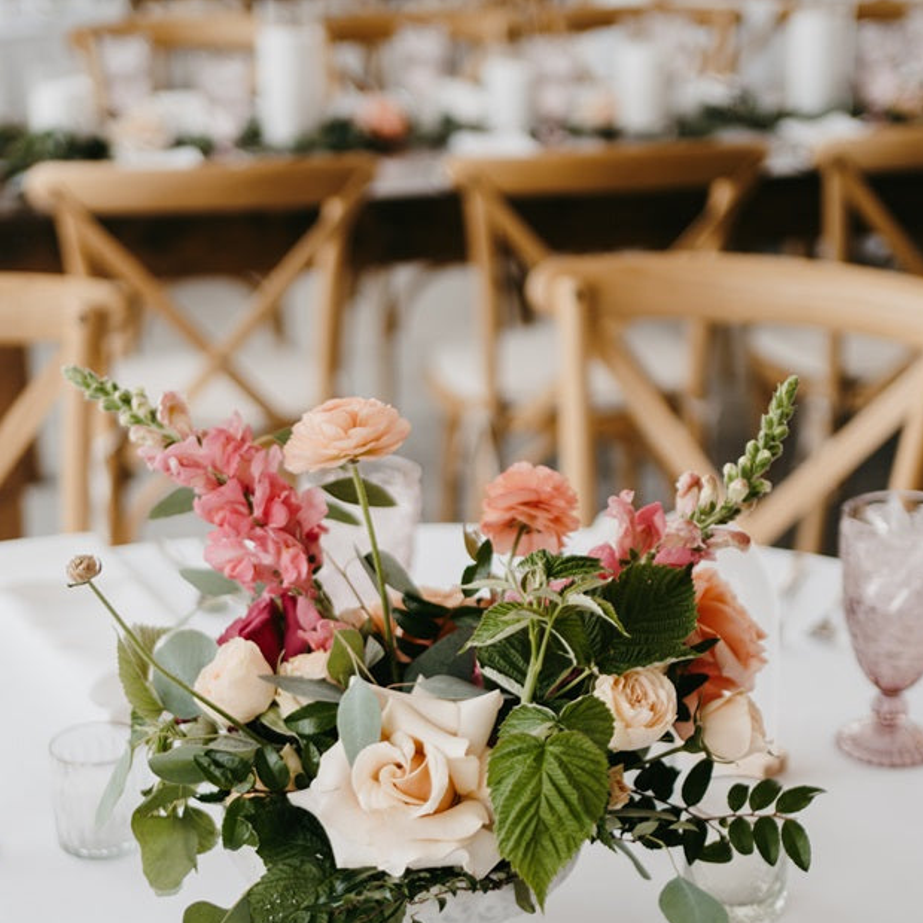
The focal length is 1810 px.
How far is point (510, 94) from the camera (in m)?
3.613
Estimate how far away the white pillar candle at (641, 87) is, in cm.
357.4
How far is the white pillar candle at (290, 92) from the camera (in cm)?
347.5
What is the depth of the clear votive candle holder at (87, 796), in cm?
116.5
